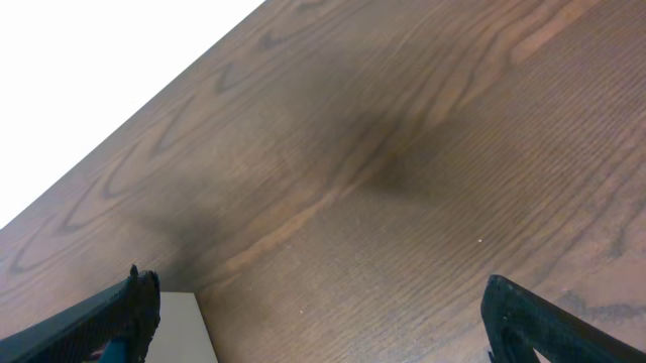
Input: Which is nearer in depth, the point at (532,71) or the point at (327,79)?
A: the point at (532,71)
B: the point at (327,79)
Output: A: the point at (532,71)
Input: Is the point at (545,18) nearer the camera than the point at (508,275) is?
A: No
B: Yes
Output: A: No
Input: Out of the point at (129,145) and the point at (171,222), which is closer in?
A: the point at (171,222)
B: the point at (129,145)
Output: A: the point at (171,222)
